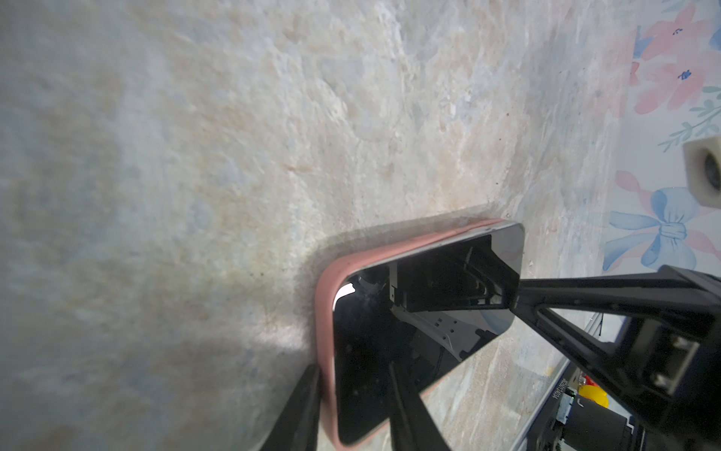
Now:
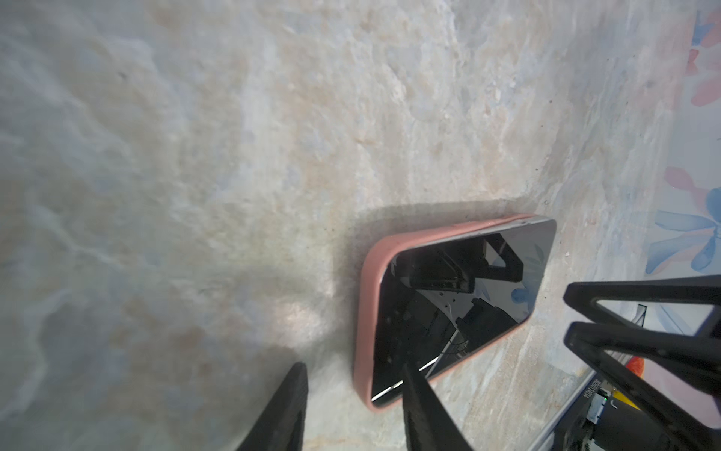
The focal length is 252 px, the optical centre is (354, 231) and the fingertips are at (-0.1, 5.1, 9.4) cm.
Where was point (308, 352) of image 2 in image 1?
[238, 421]
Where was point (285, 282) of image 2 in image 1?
[198, 345]
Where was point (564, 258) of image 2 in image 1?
[528, 268]
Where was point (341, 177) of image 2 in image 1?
[269, 211]
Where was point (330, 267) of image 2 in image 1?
[260, 317]
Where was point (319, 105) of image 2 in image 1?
[233, 129]
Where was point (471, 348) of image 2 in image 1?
[439, 375]
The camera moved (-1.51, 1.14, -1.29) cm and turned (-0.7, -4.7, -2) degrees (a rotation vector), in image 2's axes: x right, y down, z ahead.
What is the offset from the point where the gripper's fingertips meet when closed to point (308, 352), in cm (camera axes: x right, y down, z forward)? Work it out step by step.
In image 1: (238, 421)
Lens distortion: small
Without the rotation = (238, 421) rotated by (0.7, 4.7, 2) degrees = (257, 406)
Shift in y = 406 - 352 = 54 px
Pixels from centre = 406 - 231 = 175 px
Depth = (focal length × move down - pixels from centre × move ahead) / shift = (252 × 1.14 - 175 × (-1.29)) / 54 = (287.28 - (-225.75)) / 54 = 513.03 / 54 = 9.5 cm
Right of the camera ≈ -1.7 cm
Down from the camera ≈ 4.3 cm
From the fingertips = (right, down, depth) - fingertips = (-1.7, 4.3, 9.5) - (-0.1, 5.1, 9.4) = (-1.6, -0.8, 0.1) cm
Between the fingers? yes
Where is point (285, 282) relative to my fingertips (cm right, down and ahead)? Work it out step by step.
In image 1: (198, 345)
Lens distortion: small
Without the rotation = (198, 345) rotated by (0.7, 4.7, 2) degrees = (222, 331)
Shift in x = 222 - 285 = -63 px
Pixels from centre = 222 - 354 = -132 px
Depth = (focal length × move right - pixels from centre × move ahead) / shift = (252 × (-1.51) - (-132) × (-1.29)) / (-63) = (-380.52 - 170.28) / (-63) = -550.8 / (-63) = 8.7 cm
Right of the camera ≈ -2.4 cm
Down from the camera ≈ 1.6 cm
From the fingertips = (right, down, depth) - fingertips = (-2.4, 1.6, 8.7) - (-0.1, 5.1, 9.4) = (-2.3, -3.5, -0.7) cm
Between the fingers? no
